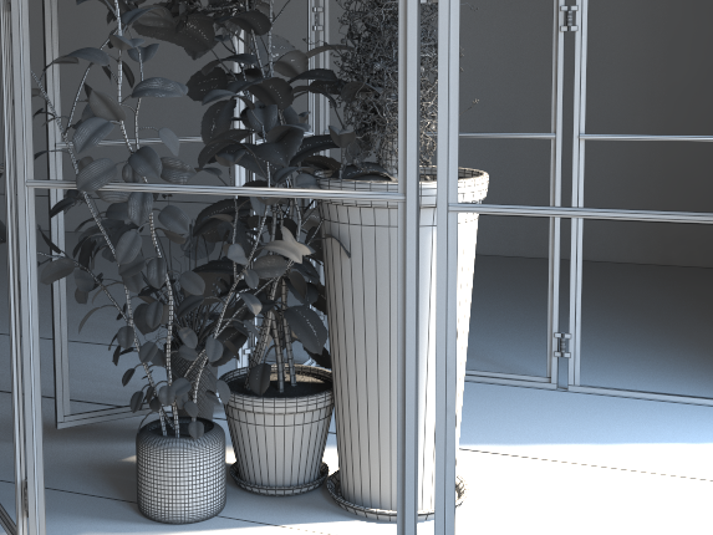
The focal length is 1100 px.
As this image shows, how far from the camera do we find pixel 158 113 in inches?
365

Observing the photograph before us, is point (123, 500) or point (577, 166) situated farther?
point (577, 166)

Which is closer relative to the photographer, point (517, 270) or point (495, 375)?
point (495, 375)

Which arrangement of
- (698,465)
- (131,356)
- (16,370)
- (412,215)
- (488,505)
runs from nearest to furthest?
(412,215) → (16,370) → (488,505) → (698,465) → (131,356)

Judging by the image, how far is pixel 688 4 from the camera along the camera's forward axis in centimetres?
785

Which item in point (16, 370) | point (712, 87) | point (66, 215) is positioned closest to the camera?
point (16, 370)

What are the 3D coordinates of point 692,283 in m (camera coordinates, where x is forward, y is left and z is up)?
(7.55, -2.22, -0.09)

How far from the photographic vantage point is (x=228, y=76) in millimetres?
4307

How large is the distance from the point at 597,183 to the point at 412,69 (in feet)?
19.5

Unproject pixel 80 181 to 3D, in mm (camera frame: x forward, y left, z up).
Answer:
(2853, 727, 226)

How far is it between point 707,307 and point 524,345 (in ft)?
5.04

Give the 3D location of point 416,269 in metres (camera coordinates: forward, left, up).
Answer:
(2.64, -0.14, 0.00)

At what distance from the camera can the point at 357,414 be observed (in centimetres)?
360

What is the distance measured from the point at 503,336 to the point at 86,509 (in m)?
2.96

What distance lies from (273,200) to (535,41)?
5.42 m

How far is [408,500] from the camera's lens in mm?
2751

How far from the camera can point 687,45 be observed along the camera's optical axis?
790 cm

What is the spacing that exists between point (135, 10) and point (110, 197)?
544 millimetres

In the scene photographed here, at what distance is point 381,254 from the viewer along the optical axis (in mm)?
3431

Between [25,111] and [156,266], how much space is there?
587 mm

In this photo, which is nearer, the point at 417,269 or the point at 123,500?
the point at 417,269

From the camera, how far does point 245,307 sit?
3.68m

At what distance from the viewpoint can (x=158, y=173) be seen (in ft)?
9.06
